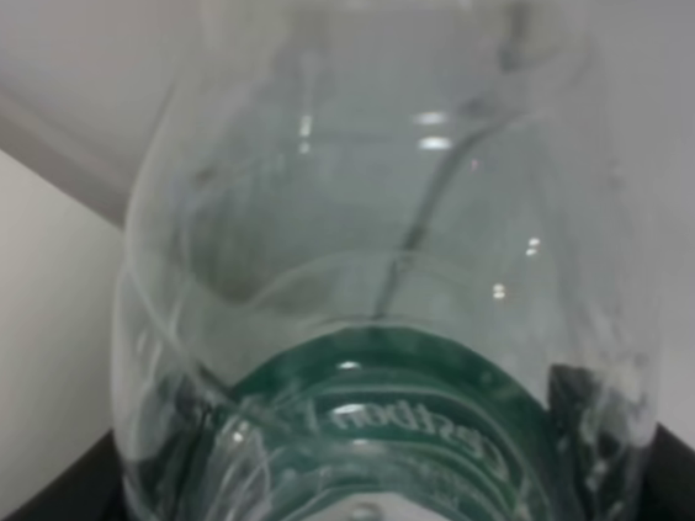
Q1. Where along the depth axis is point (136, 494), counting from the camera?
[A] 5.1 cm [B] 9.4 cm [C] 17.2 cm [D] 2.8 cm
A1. [B]

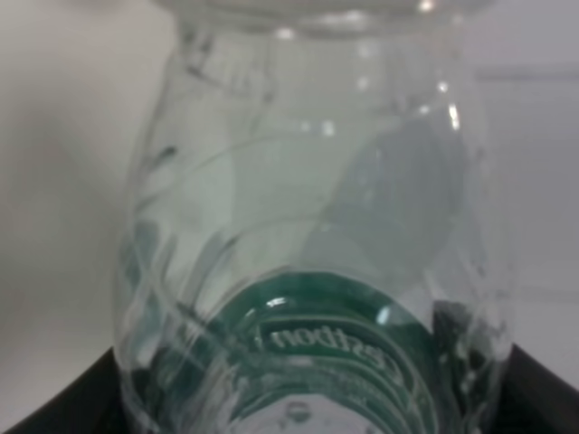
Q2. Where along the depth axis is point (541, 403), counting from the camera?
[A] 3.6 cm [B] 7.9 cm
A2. [B]

